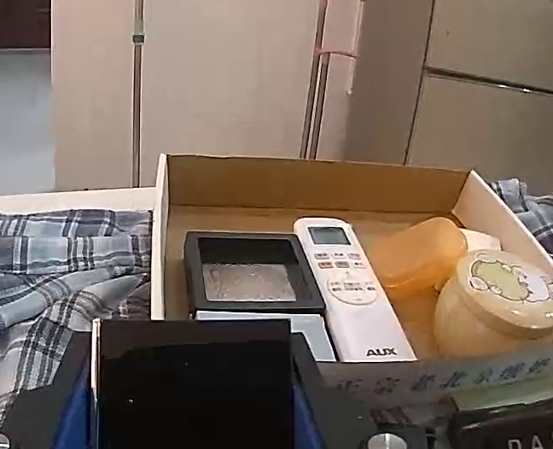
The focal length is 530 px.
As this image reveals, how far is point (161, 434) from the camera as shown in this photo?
9.9cm

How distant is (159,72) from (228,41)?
230mm

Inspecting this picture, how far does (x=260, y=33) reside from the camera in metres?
1.515

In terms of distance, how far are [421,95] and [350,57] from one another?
1.571ft

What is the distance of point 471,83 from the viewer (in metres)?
1.196

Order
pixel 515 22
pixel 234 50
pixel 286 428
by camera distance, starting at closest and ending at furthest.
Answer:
pixel 286 428 < pixel 515 22 < pixel 234 50

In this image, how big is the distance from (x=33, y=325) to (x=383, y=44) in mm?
1361

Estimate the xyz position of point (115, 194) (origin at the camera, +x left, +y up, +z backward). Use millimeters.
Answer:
(125, 24, -395)

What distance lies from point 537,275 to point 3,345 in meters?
0.290

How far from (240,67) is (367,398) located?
144.0 centimetres

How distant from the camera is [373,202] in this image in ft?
1.289

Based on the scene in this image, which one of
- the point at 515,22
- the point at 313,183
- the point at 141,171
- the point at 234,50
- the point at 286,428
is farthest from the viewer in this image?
the point at 141,171

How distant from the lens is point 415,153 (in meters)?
1.272

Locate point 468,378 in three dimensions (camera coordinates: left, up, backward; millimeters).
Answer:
(-96, -74, -238)

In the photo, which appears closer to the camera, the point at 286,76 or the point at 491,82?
the point at 491,82

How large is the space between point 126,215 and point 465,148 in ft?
3.669

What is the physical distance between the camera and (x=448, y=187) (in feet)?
1.311

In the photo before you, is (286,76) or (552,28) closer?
(552,28)

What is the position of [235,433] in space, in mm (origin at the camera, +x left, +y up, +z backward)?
(7, -42, -100)

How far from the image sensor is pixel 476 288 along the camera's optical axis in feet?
0.848

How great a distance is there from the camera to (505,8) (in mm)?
1110

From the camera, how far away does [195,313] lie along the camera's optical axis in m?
0.255

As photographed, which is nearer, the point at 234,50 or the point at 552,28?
the point at 552,28
